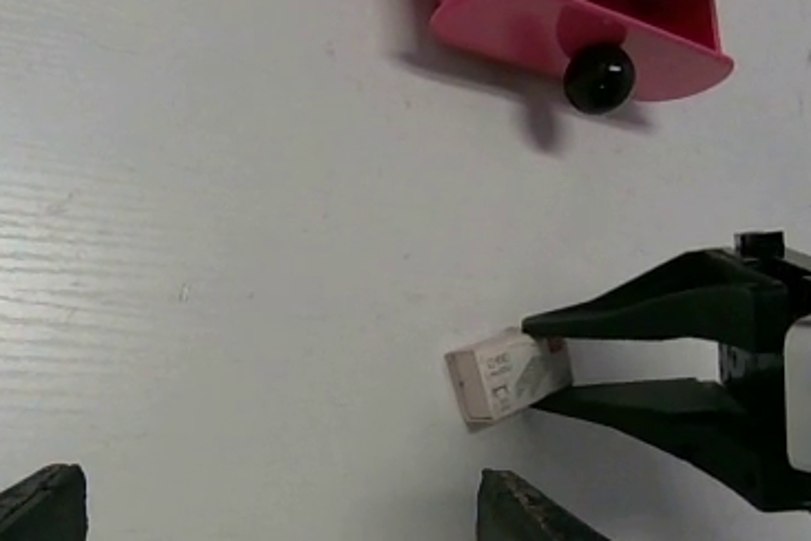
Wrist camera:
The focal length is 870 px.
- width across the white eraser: 3.1 cm
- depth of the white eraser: 35.2 cm
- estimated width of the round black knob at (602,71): 3.1 cm
